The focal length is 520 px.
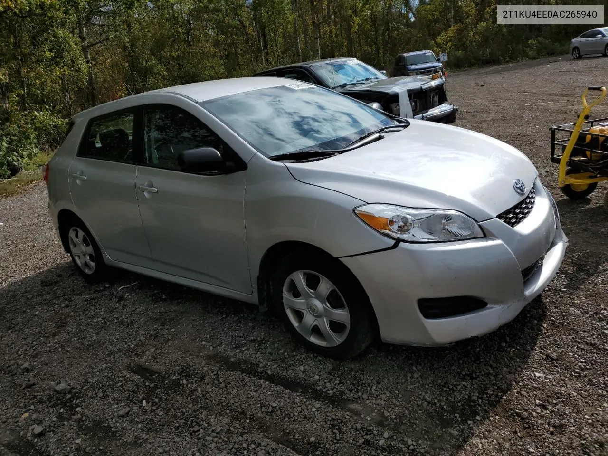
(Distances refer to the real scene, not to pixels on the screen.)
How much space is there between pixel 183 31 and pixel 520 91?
69.8 ft

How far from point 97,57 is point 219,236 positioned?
28.2m

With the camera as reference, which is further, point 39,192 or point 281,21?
point 281,21

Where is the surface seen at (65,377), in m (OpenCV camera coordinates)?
(-1.66, 1.05, 3.66)

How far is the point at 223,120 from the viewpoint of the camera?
12.0ft

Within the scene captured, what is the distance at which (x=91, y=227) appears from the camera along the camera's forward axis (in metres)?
4.76

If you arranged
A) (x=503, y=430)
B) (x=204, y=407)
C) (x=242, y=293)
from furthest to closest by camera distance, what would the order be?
(x=242, y=293)
(x=204, y=407)
(x=503, y=430)

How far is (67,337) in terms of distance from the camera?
4.23m

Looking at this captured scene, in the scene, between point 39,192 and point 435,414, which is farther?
point 39,192

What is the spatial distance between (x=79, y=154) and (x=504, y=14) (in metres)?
38.2

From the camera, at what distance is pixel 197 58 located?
30656 mm

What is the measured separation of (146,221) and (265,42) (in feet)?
102

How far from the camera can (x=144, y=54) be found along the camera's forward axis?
94.1 feet

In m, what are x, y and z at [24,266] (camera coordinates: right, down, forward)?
(-3.32, 0.46, 6.22)

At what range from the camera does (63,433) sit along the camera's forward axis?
3.05 meters

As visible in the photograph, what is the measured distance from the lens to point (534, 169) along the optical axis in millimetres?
3717

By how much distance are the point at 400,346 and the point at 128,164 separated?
8.45 feet

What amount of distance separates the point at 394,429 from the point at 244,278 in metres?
1.41

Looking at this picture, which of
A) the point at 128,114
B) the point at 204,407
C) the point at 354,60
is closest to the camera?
the point at 204,407

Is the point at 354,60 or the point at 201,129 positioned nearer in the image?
the point at 201,129

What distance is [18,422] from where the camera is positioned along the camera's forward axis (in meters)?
3.23

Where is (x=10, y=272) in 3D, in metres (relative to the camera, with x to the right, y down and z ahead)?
(-3.42, 0.52, 6.09)

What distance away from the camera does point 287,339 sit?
369cm
